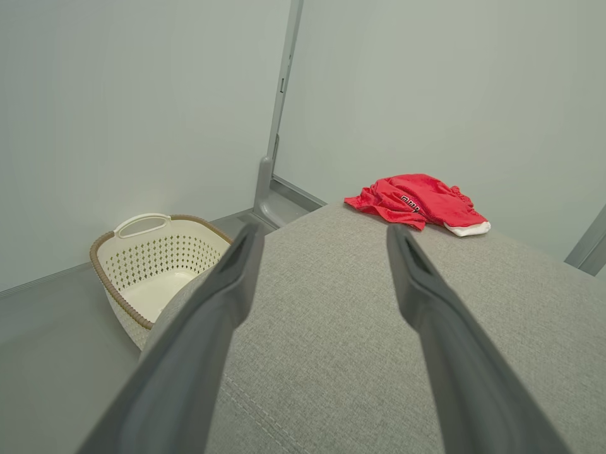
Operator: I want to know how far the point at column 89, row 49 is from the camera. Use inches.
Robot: 18.1 in
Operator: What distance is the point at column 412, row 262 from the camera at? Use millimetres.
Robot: 85 mm
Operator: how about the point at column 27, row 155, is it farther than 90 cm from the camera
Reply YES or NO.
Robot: NO
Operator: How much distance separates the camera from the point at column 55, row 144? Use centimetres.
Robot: 49.0 cm
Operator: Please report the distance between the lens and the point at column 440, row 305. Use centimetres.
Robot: 7.2 cm
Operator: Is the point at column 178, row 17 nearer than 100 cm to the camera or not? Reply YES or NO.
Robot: YES
